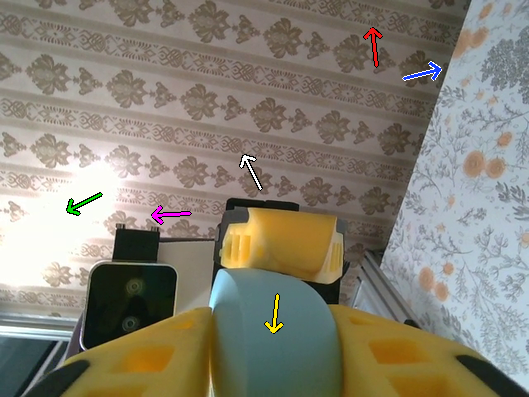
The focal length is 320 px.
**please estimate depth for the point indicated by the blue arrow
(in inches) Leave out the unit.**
25

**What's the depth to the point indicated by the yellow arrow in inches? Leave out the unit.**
3

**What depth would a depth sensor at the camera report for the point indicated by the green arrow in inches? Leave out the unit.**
27

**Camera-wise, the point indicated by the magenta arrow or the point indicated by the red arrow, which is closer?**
point indicated by the red arrow

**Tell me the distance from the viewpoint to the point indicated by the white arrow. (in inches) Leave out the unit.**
26

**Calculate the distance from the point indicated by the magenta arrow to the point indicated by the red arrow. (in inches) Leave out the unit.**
23

